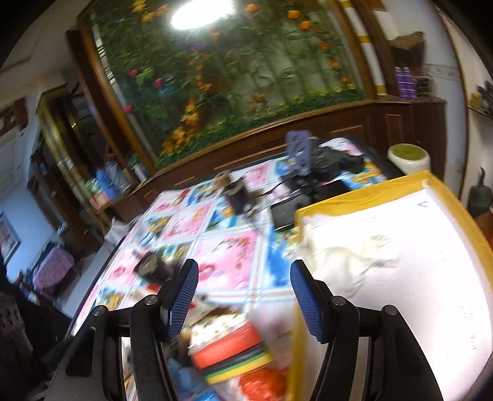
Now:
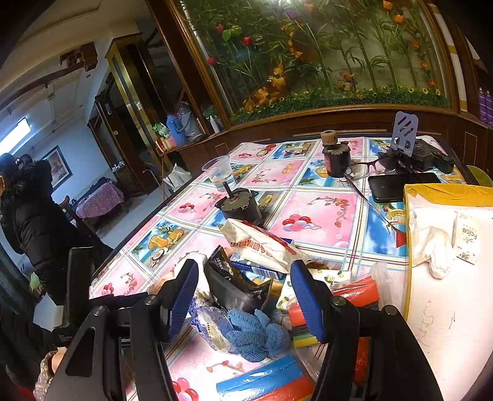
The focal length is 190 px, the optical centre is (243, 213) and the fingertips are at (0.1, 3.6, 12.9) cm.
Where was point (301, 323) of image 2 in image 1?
[216, 361]
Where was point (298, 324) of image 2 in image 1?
[210, 364]
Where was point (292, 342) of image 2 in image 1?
[206, 380]
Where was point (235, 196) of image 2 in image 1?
[146, 260]
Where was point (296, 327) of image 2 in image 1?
[208, 367]
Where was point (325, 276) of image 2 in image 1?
[222, 322]
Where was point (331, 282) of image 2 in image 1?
[226, 327]
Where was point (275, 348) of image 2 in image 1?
[190, 387]
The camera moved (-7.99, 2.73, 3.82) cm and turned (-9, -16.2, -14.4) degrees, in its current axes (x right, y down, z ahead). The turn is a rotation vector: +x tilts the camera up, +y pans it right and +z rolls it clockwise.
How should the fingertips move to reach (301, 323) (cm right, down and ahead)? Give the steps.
Same point in image 1: (216, 361)
Lens distortion: too large to triangulate
Depth by eye: about 14.0 cm
Right of the camera: about 5.1 cm
Down from the camera: about 9.7 cm
From the fingertips = (right, down, depth) - fingertips = (5.1, 9.7, 14.0) - (0.1, 3.6, 12.9) = (5.0, 6.1, 1.1) cm
Would closing now pinch that exact spot? no
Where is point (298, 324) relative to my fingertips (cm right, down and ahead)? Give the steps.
Same point in image 1: (210, 364)
Lens distortion: too large to triangulate
Depth by eye: about 14.1 cm
Right of the camera: about 4.8 cm
Down from the camera: about 9.8 cm
From the fingertips = (right, down, depth) - fingertips = (4.8, 9.8, 14.1) - (0.1, 3.6, 12.9) = (4.7, 6.2, 1.2) cm
Would closing now pinch that exact spot? no
